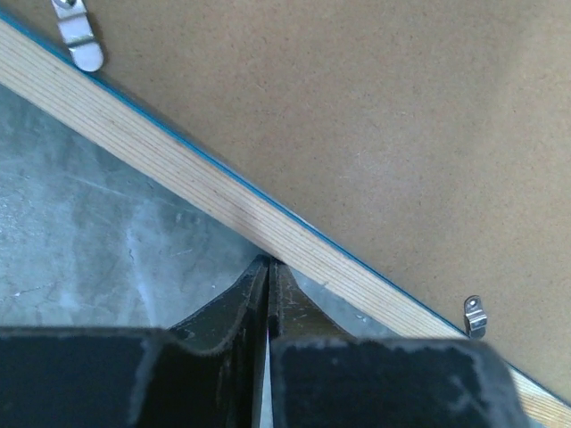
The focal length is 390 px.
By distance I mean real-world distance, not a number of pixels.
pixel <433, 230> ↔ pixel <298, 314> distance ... 9.0 centimetres.
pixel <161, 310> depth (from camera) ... 15.1 centimetres.
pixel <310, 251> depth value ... 14.2 centimetres.
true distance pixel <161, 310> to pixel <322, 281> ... 6.4 centimetres.
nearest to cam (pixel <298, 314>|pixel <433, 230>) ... Pixel <298, 314>.
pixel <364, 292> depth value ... 15.1 centimetres.
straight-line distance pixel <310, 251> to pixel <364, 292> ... 2.9 centimetres.
